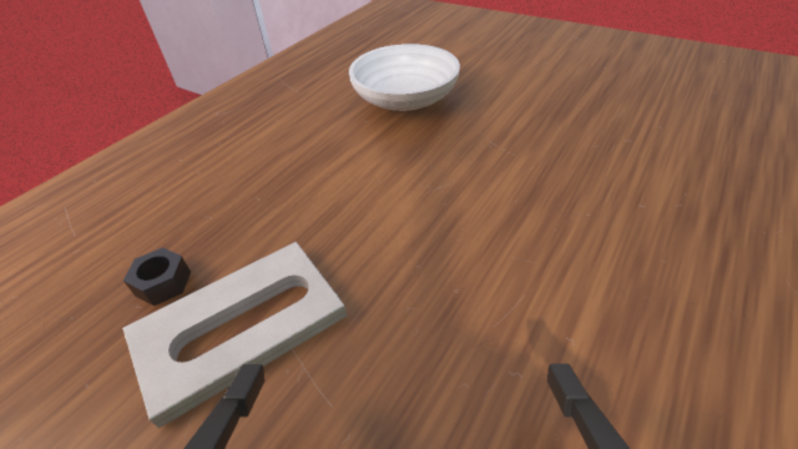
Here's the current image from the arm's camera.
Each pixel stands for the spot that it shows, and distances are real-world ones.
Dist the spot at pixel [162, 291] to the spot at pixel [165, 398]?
6 centimetres
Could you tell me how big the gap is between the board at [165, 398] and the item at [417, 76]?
14 centimetres
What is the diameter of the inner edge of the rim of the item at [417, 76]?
8 centimetres
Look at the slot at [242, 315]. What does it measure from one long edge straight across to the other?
2 centimetres
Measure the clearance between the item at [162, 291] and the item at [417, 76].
18 centimetres
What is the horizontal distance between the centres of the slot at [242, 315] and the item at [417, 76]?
23 centimetres
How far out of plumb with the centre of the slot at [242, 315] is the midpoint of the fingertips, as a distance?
9 centimetres
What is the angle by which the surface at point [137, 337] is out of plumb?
90 degrees
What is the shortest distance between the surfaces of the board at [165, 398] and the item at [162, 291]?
1 centimetre
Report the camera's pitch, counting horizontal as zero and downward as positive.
44 degrees
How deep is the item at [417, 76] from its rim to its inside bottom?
2 centimetres
